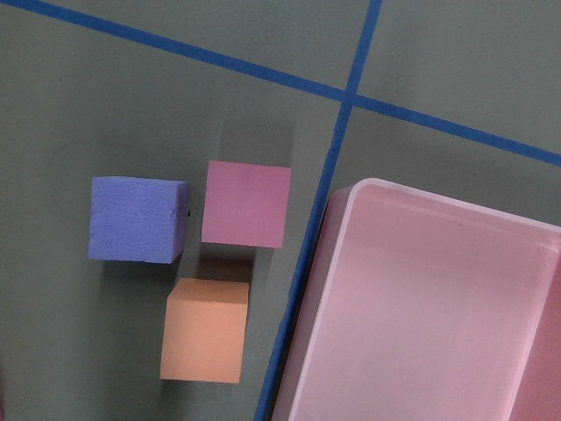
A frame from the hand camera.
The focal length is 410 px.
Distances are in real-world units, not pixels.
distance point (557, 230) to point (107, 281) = 34.5 cm.
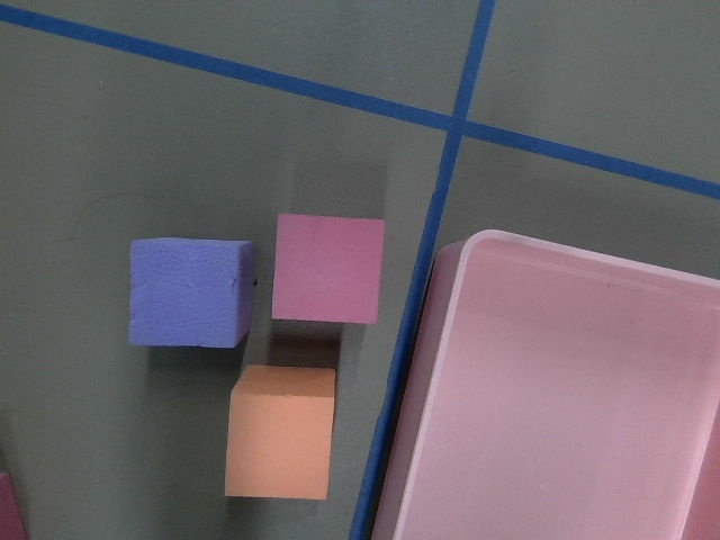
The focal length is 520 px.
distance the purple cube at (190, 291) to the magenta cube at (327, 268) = 7.7 cm.
